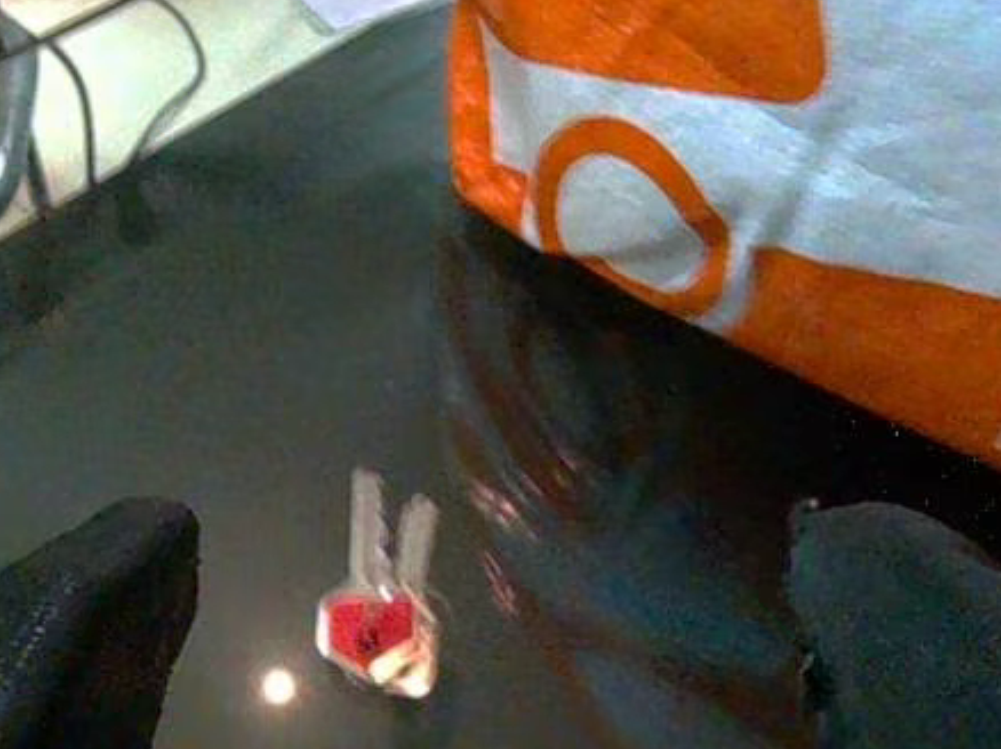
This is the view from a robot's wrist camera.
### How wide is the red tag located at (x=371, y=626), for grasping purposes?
roughly 1.8 cm

